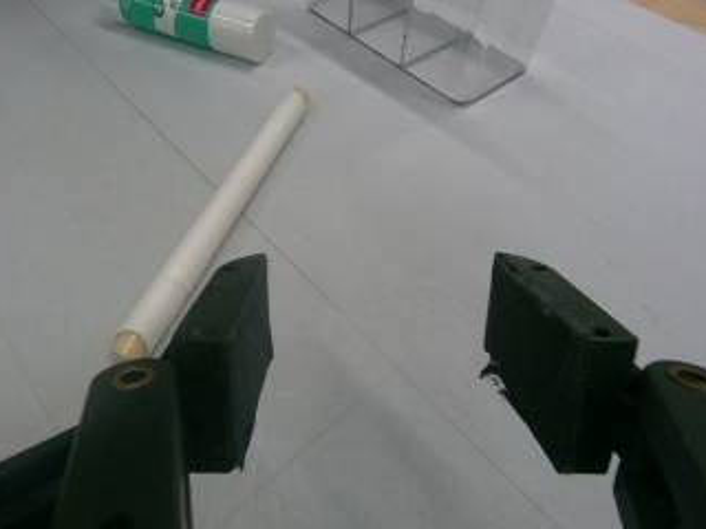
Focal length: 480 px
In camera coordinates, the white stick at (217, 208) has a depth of 180 millimetres.
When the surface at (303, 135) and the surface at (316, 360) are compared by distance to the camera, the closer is the surface at (316, 360).
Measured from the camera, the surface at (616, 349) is 69 millimetres away.
